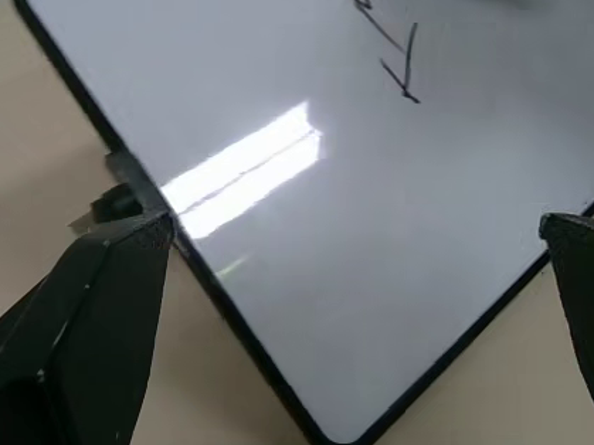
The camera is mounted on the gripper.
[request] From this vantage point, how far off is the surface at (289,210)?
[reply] 0.201 meters.
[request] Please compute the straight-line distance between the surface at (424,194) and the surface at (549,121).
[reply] 0.085 meters.
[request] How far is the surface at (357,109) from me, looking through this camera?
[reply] 0.222 meters.
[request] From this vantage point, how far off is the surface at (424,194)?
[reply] 0.222 meters.
